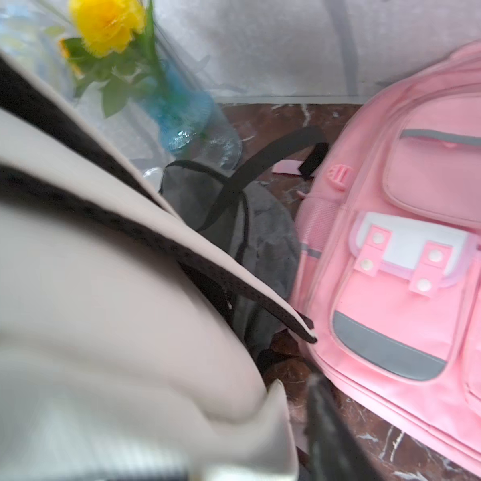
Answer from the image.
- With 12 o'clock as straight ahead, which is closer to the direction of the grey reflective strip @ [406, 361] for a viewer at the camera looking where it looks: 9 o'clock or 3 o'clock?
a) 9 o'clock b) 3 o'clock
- b
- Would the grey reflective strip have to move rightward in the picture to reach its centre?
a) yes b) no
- b
